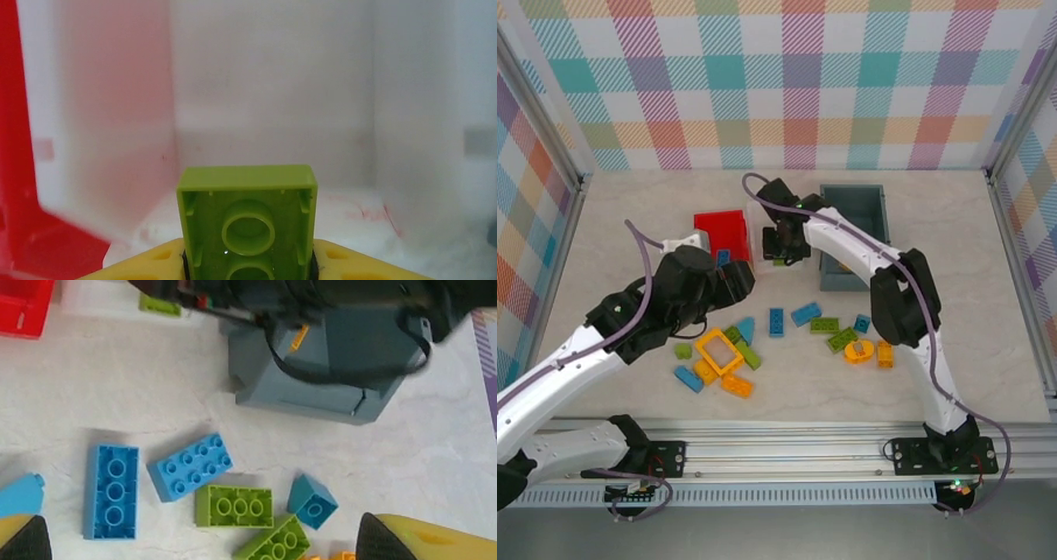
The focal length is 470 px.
Along where the gripper points, the separation between its tips and the red container at (6, 301) is 21.5 cm.
The side of the gripper that the red container at (6, 301) is on is the left.
